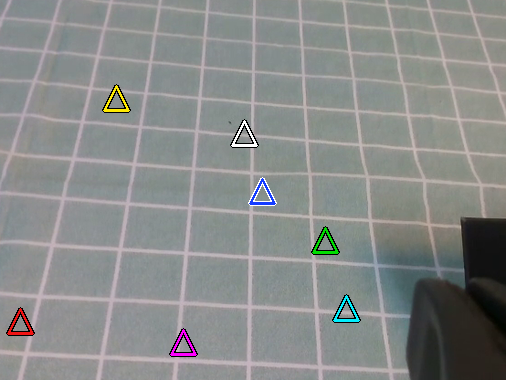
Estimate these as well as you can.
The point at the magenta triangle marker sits 373 mm from the camera.
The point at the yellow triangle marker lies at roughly 500 mm from the camera.
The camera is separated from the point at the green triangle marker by 427 mm.
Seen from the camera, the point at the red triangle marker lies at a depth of 374 mm.
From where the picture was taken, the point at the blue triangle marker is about 450 mm away.
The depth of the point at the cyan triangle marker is 395 mm.
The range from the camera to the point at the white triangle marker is 485 mm.
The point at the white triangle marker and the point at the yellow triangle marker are 121 mm apart.
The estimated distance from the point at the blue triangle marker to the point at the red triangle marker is 202 mm.
